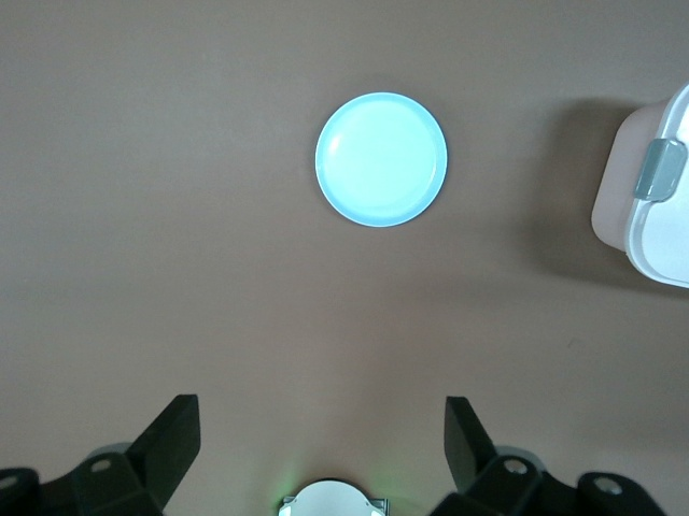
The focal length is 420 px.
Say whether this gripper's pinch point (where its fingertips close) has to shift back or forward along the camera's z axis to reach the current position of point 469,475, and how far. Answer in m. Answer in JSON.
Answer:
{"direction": "back", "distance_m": 0.045}

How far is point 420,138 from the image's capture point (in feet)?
1.926

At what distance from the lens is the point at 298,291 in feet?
2.152

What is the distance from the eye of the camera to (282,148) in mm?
608

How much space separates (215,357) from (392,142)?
44.3 cm

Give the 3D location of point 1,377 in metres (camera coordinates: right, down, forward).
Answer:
(-0.598, 0.199, 0.715)

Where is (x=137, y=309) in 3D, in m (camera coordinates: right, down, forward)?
(-0.343, 0.076, 0.676)

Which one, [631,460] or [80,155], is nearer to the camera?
[80,155]

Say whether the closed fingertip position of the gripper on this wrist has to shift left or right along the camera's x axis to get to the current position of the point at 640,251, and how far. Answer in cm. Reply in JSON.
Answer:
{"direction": "right", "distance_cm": 33.9}

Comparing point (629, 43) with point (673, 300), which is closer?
point (629, 43)

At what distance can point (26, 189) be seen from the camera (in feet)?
2.098

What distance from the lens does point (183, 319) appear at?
0.676 m

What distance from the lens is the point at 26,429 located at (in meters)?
0.737

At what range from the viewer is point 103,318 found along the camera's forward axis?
0.682 meters

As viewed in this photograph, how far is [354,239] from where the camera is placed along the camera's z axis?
24.92 inches

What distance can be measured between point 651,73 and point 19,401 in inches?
44.05

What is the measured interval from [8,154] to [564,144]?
32.45 inches

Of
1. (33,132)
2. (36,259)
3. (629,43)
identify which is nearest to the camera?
(629,43)

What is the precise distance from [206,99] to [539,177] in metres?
0.494

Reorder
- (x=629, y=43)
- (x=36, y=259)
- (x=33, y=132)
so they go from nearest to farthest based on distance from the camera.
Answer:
(x=629, y=43) < (x=33, y=132) < (x=36, y=259)

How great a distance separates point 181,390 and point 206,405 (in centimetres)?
4.9

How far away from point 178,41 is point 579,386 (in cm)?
80.4

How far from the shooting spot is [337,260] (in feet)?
2.105

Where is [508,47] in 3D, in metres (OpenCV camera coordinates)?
(0.219, -0.293, 0.564)

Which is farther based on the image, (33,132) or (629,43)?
(33,132)

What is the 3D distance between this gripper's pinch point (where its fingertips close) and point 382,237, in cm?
48.1

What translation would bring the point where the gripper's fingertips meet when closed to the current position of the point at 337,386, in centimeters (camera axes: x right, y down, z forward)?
(-0.7, 14.3, 52.5)
